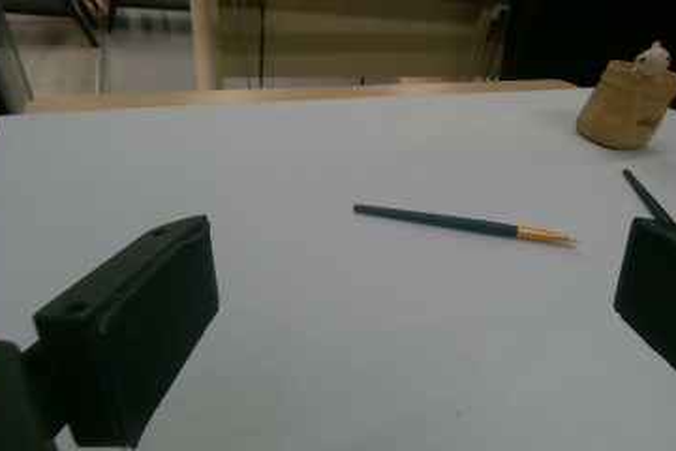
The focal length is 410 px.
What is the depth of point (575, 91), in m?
0.606
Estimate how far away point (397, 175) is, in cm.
31.9
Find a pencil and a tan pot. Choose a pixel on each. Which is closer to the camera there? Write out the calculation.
Pencil: at (498, 230), depth ≈ 26.8 cm
Tan pot: at (620, 117), depth ≈ 41.8 cm
Compare the depths: 26.8 < 41.8
Closer: pencil
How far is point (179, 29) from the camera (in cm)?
322.0
